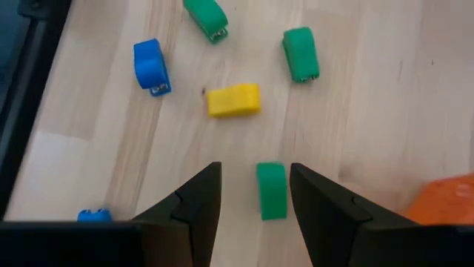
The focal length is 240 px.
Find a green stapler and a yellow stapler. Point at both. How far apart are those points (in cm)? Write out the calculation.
Green stapler: at (272, 190), depth ≈ 15.3 cm
Yellow stapler: at (233, 100), depth ≈ 16.2 cm
Gap in the image plane ≈ 6.3 cm
Depth gap = 16.2 - 15.3 = 0.9 cm
Distance = √(gap in the image plane² + depth gap²) = √(6.3² + 0.9²) = 6.4 cm
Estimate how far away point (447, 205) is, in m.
0.14
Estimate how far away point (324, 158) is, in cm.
17.6
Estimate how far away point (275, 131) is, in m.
0.18
